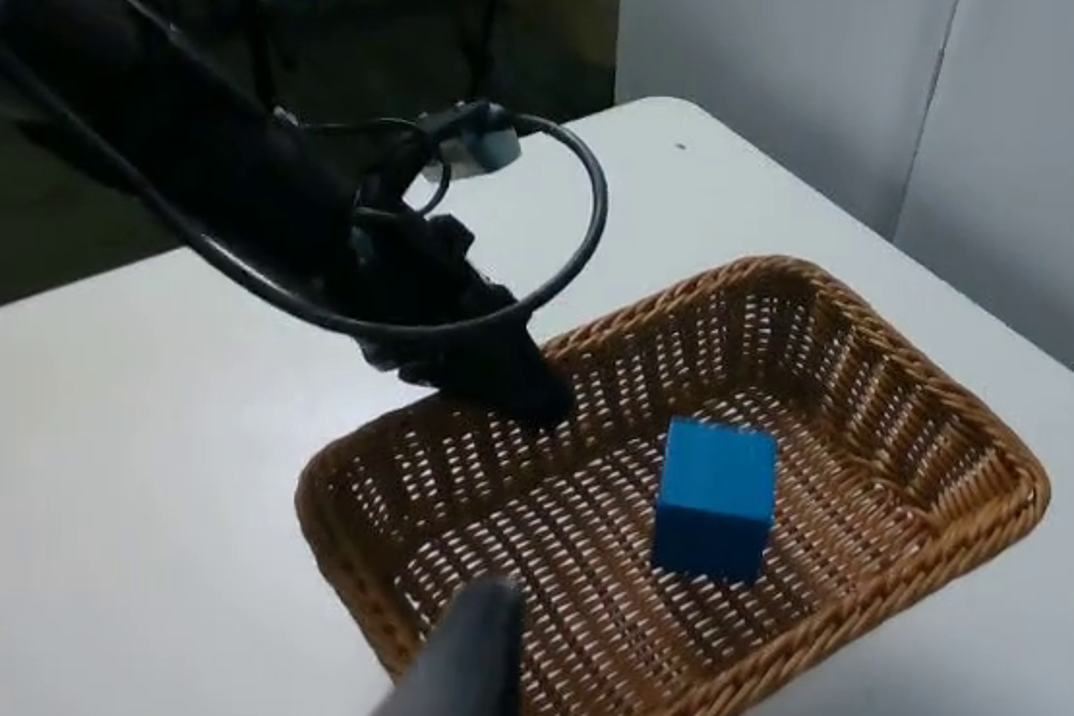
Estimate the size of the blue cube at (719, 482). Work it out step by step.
Physical span ≈ 6.7 cm
Edge pixels: (704, 572), (729, 428)
Span in the image = sqrt((729 - 704)^2 + (572 - 428)^2) = 146 px
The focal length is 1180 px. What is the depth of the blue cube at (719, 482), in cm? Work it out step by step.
Distance from the camera = focal length * physical span / span in the image = 1180 * 6.7 / 146 = 54.2 cm
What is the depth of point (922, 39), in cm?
87.0
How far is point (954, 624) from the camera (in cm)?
64.8
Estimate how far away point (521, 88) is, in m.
2.48
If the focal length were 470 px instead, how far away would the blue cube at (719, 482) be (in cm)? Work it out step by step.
Distance from the camera = focal length * physical span / span in the image = 470 * 6.7 / 146 = 21.6 cm
